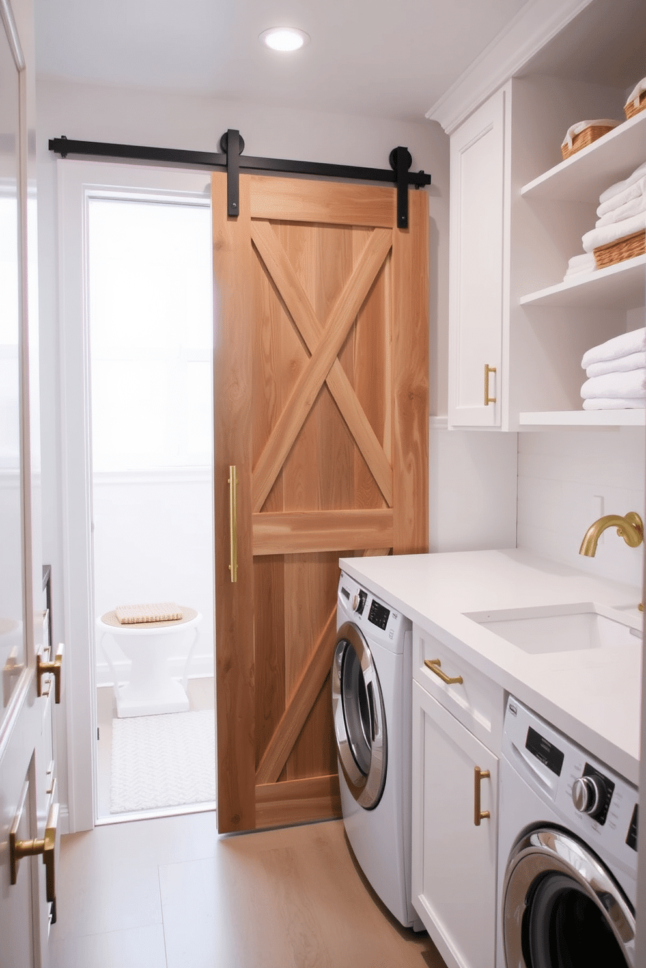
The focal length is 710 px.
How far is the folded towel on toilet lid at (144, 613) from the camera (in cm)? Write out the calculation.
Endpoints: (116, 615), (181, 611)
Physical size: about 33.0 cm
Apparent size = sqrt((181 - 116)^2 + (615 - 611)^2) = 65 px
Depth = focal length * physical size / apparent size = 710 * 33.0 / 65 = 360.5 cm
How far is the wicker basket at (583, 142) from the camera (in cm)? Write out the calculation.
Endpoints: (562, 158), (612, 126)
Physical size: about 14.6 cm
Apparent size = sqrt((612 - 562)^2 + (158 - 126)^2) = 59 px
Depth = focal length * physical size / apparent size = 710 * 14.6 / 59 = 175.7 cm
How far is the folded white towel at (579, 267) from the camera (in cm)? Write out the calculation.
Endpoints: (563, 277), (596, 267)
Physical size: about 8.9 cm
Apparent size = sqrt((596 - 563)^2 + (277 - 267)^2) = 34 px
Depth = focal length * physical size / apparent size = 710 * 8.9 / 34 = 185.9 cm
